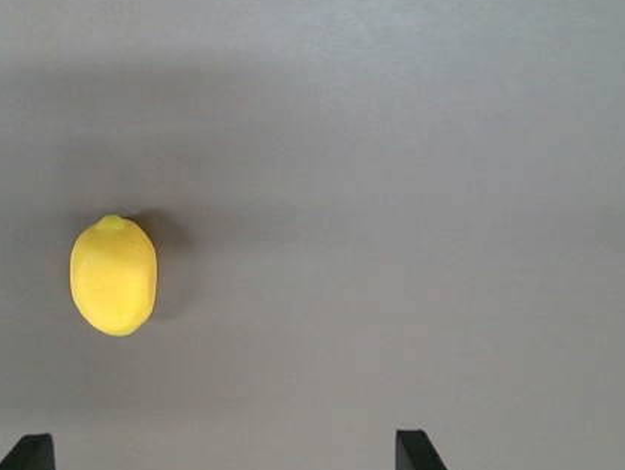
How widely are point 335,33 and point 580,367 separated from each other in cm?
34.2

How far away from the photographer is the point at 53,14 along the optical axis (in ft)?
1.267

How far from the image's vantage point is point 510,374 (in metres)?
0.503

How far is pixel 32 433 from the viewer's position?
0.485 metres

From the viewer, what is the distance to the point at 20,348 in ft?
1.511

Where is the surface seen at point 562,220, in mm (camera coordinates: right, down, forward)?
(193, -11, 464)

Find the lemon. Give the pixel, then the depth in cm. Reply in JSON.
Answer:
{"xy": [114, 277], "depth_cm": 38.7}

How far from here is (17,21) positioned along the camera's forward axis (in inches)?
15.18

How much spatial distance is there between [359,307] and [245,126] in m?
0.171

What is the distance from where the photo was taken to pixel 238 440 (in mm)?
503

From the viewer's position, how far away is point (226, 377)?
484 millimetres

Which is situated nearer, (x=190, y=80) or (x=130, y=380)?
(x=190, y=80)

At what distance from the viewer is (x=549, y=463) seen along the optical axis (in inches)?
21.03

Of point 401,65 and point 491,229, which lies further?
point 491,229

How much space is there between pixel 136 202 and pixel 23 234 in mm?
94

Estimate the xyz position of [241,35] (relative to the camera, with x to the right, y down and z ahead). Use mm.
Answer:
(-50, -140, 401)

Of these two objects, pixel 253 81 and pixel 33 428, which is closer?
pixel 253 81

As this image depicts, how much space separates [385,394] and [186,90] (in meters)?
0.297
